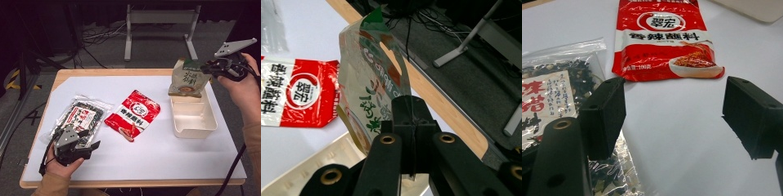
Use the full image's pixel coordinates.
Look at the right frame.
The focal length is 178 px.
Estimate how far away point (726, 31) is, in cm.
31.5
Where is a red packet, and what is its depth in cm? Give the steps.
Pixel: (664, 38)
Edges: (615, 41), (710, 41)
Span in pixels = 710 − 615 = 95 px
Actual span ≈ 15.3 cm
Depth = focal length × actual span / span in pixels = 178 × 15.3 / 95 = 28.7 cm
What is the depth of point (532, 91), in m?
0.190
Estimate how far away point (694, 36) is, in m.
0.290
